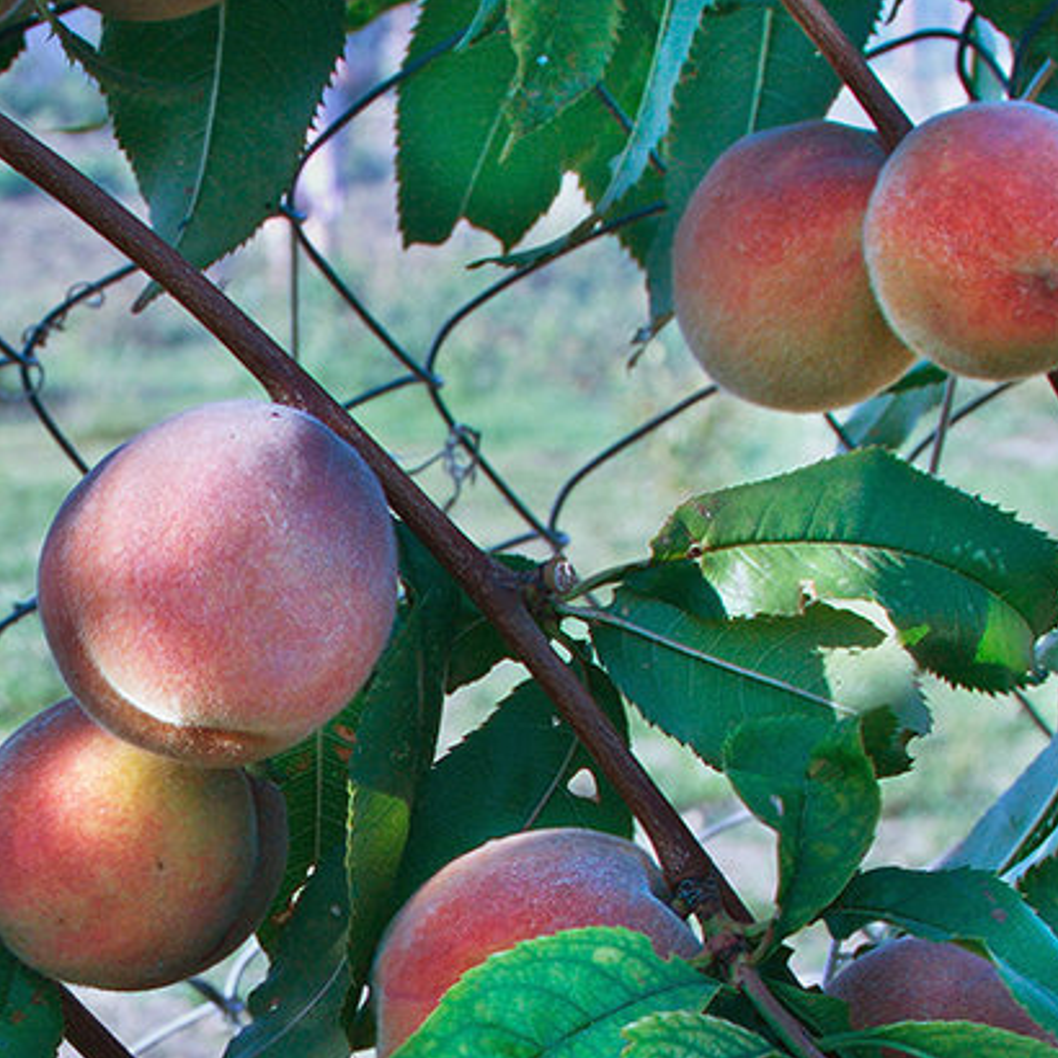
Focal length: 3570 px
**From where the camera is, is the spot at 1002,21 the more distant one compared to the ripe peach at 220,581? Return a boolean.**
True

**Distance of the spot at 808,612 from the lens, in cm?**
About 71.4 cm.

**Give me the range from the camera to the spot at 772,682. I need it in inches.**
I'd say 28.0 in.

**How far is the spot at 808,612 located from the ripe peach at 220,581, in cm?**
It comes to 12.8 cm.

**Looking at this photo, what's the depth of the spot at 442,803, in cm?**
I'd say 73.2 cm.

